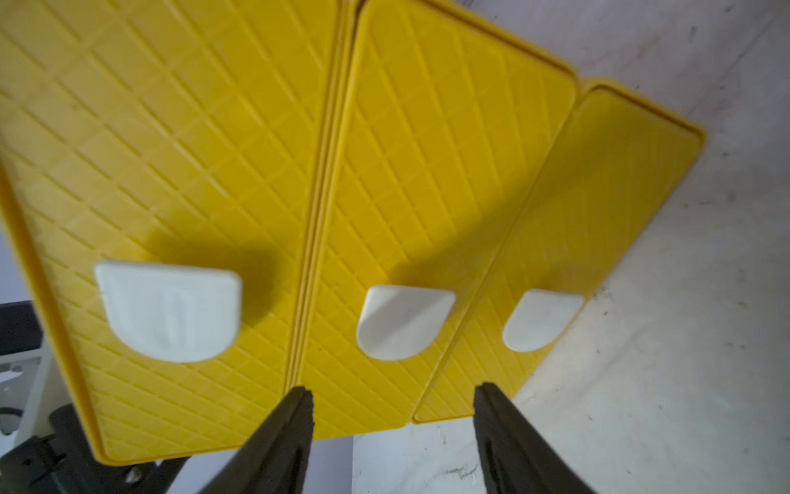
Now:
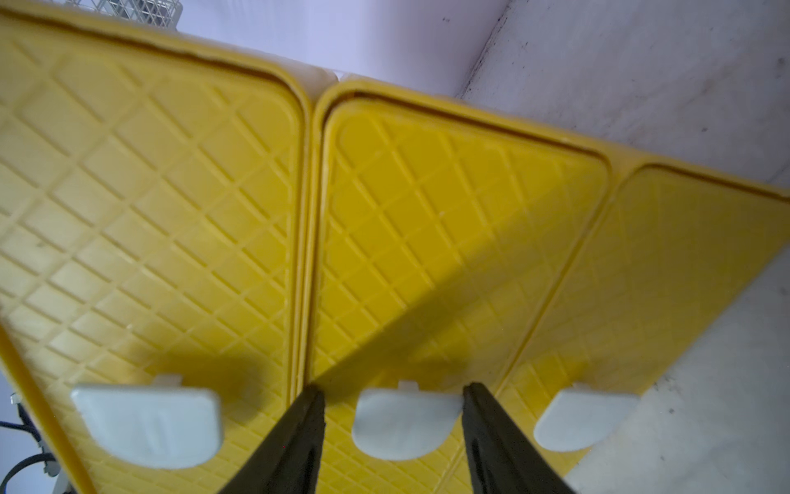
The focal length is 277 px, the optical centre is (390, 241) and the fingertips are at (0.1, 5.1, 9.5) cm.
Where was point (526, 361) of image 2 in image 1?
[499, 269]
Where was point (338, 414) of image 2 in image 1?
[340, 321]
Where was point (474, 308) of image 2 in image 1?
[466, 211]
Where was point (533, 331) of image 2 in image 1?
[507, 239]
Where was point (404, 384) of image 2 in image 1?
[406, 283]
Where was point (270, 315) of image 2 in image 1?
[290, 205]
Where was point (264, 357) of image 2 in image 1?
[280, 250]
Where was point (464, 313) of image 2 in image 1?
[458, 216]
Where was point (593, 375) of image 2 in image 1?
[550, 283]
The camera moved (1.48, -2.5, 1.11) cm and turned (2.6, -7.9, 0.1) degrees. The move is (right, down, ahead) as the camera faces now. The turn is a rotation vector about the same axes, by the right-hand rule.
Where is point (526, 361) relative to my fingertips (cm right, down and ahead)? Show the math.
In image 1: (499, 269)
Lens distortion: small, but non-square pixels can throw off triangulation
Depth ≈ 9.4 cm
Right of the camera ≈ 4.6 cm
Down from the camera ≈ 3.8 cm
From the fingertips = (right, down, depth) − fingertips = (4.6, 3.8, 9.4) − (0.1, 5.1, 9.5) = (4.5, -1.3, -0.1) cm
Between the fingers? maybe
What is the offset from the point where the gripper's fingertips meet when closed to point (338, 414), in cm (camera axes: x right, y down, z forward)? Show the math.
In image 1: (340, 321)
Lens distortion: small
Corrected for the turn = (340, 321) rotated by (-2.6, 7.9, -0.1) degrees = (378, 334)
Disparity in y = 334 − 414 = -80 px
Pixels from centre = 334 − 241 = 93 px
Depth = (focal length × move down − pixels from centre × move ahead) ÷ disparity = (277 × (-2.5) − 93 × 1.11) ÷ (-80) = (-692.5 − 103.23) ÷ (-80) = -795.73 ÷ (-80) = 9.9 cm
Right of the camera ≈ -1.9 cm
Down from the camera ≈ 5.8 cm
From the fingertips = (right, down, depth) − fingertips = (-1.9, 5.8, 9.9) − (0.1, 5.1, 9.5) = (-2.0, 0.7, 0.4) cm
Between the fingers? yes
